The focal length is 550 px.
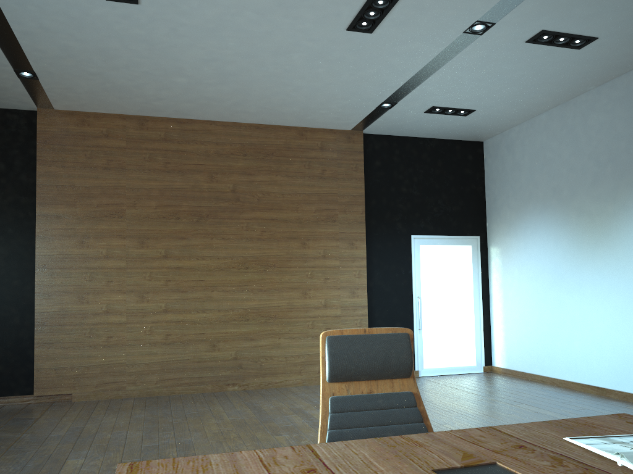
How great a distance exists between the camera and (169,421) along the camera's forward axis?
222 inches

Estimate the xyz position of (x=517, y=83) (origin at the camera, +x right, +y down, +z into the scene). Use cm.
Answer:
(236, -211, 646)

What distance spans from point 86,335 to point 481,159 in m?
6.45

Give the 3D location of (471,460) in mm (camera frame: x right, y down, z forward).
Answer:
(428, 546, 1508)

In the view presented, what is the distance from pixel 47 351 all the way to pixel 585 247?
6.80 metres

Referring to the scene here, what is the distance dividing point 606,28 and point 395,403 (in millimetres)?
4708

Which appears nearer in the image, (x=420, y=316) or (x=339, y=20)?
(x=339, y=20)

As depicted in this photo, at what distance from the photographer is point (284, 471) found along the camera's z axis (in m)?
1.44

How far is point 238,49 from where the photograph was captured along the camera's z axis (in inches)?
213

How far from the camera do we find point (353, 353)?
7.15 ft

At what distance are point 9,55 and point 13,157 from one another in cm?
181

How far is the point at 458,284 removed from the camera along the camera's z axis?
8.64m

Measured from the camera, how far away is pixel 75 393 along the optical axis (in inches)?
270

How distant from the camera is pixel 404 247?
8381 mm

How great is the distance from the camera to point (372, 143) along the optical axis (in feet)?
27.4

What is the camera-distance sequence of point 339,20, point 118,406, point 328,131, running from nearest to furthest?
point 339,20 → point 118,406 → point 328,131

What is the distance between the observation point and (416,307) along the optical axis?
8373mm

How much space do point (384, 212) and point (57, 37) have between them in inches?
194

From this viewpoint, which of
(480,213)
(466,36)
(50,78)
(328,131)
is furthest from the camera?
(480,213)

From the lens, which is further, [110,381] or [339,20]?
[110,381]

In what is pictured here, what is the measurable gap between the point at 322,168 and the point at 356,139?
73 cm

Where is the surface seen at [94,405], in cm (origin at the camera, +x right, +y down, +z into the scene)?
(-266, 172, 658)

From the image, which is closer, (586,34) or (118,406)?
(586,34)
